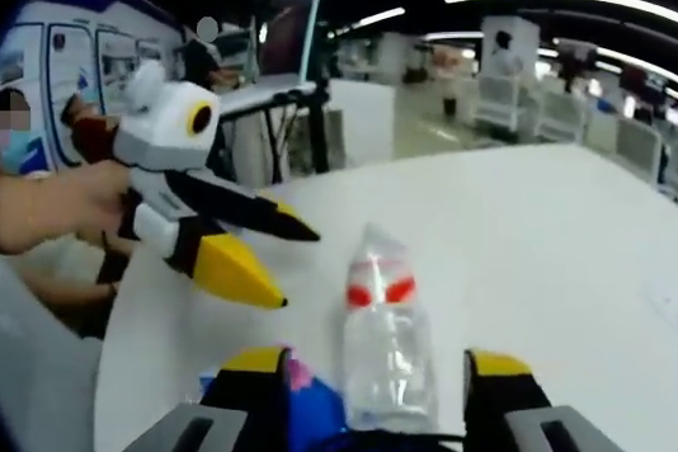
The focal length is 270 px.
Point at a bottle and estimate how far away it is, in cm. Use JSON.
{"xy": [389, 382], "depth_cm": 12.5}
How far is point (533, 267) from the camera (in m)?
0.246
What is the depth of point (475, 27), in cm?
375.4
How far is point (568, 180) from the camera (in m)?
0.435
